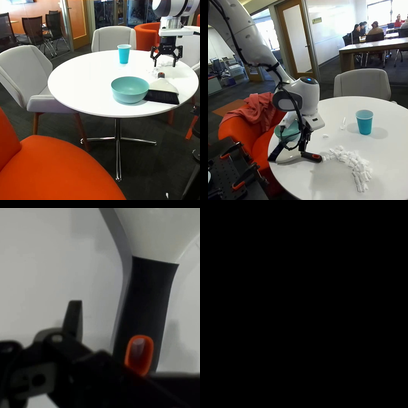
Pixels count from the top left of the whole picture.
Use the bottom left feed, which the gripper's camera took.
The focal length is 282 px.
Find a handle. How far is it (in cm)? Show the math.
Location: (150, 297)
Edge pixels: (121, 311), (165, 320)
Span in pixels = sqrt((165 - 121)^2 + (320 - 311)^2) = 45 px
Physical span ≈ 3.6 cm
Distance = focal length * physical span / span in pixels = 282 * 3.6 / 45 = 22.6 cm
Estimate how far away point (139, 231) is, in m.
0.220
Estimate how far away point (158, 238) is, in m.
0.219
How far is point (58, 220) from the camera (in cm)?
23.7
